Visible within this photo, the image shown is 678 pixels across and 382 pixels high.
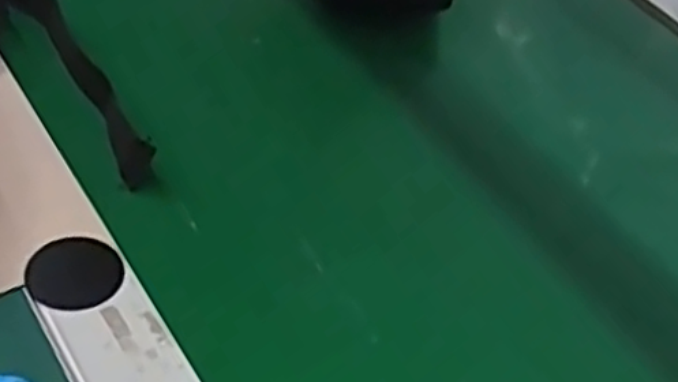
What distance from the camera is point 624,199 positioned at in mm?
657

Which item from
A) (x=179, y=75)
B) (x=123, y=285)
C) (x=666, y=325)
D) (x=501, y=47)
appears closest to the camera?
(x=123, y=285)

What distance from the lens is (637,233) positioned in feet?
2.134

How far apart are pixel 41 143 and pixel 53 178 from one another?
0.022 meters

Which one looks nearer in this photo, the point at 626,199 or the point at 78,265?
the point at 78,265

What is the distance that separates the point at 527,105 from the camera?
704 mm

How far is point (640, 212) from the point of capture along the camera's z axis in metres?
0.651

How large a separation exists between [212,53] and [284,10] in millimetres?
84

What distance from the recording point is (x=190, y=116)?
874mm

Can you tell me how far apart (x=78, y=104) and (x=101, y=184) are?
0.051m

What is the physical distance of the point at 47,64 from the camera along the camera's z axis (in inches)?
20.67

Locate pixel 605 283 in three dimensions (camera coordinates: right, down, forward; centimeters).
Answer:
(19.6, 6.8, 65.7)

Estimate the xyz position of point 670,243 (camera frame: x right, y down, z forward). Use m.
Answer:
(0.239, 0.038, 0.637)

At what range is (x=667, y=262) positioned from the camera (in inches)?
25.10

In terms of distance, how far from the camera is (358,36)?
1.886ft

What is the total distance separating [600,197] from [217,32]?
0.406m

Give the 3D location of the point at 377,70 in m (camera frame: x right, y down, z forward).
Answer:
(0.026, -0.081, 0.602)

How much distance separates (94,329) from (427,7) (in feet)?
0.978

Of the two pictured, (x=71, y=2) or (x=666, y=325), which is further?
(x=71, y=2)

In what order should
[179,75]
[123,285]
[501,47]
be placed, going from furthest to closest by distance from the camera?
[179,75] → [501,47] → [123,285]

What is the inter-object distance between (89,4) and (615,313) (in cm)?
50.4

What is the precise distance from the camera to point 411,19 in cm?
56.3

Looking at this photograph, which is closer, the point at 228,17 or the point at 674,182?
the point at 674,182
